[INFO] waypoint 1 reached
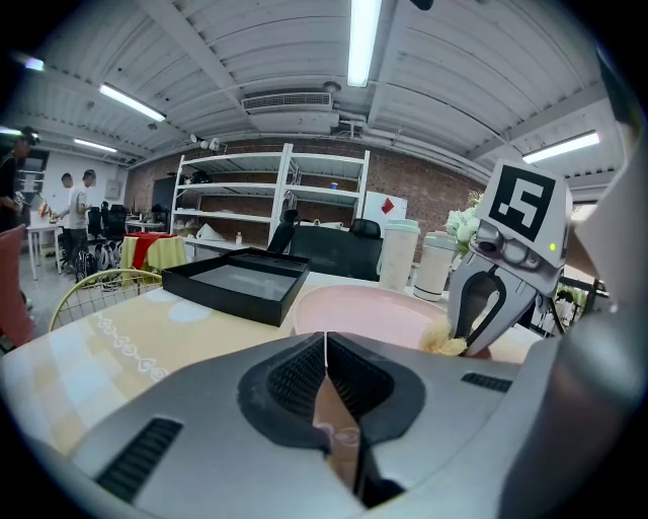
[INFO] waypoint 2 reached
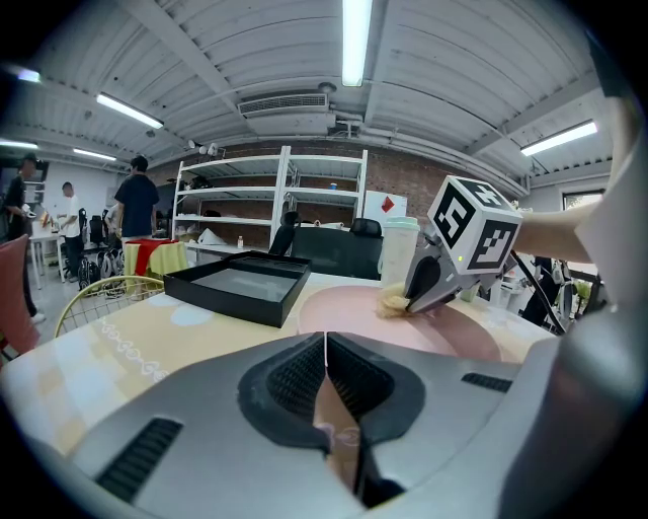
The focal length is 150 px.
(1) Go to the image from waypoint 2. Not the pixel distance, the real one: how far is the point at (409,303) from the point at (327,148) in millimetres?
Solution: 2745
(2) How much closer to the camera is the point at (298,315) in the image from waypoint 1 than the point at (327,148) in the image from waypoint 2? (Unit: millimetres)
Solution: 2044
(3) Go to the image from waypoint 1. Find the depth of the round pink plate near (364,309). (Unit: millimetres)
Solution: 256
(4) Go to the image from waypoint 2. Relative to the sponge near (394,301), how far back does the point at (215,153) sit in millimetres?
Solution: 1629
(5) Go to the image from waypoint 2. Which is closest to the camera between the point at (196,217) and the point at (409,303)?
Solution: point at (409,303)
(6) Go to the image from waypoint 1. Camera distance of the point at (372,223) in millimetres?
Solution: 1566
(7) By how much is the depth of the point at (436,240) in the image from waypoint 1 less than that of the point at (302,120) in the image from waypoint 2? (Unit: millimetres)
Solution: 1404
